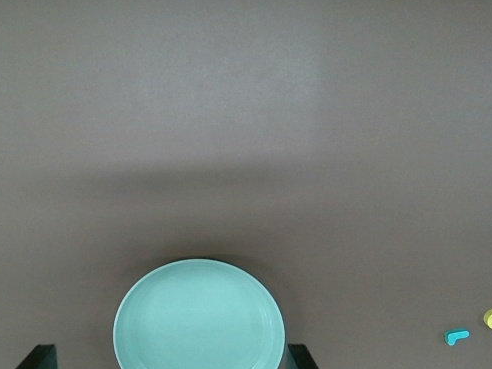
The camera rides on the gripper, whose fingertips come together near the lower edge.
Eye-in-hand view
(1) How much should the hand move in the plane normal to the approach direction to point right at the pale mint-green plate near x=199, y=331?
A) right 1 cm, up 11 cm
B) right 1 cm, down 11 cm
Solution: B)
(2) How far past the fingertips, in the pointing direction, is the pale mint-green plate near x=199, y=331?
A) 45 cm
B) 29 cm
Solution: B)
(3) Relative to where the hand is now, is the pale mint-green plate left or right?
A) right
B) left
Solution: A)
